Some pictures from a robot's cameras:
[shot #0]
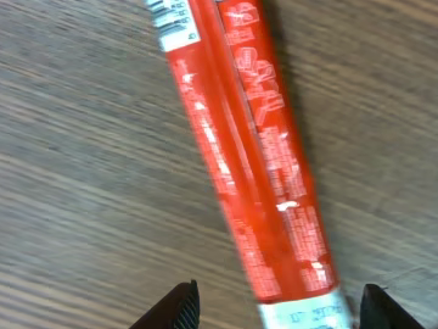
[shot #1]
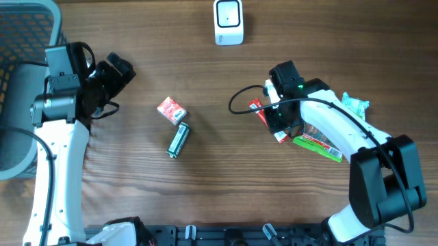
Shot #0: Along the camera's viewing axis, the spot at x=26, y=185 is 14 cm out.
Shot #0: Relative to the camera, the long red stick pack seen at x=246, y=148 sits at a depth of 11 cm.
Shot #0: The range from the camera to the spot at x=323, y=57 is 11 cm.
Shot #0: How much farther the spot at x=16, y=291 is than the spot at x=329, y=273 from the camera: 4 cm.
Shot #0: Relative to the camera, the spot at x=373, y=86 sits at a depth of 11 cm.
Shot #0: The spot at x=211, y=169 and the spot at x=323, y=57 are 5 cm apart.
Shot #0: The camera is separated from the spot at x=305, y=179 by 12 cm.
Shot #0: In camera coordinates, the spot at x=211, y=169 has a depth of 12 cm.
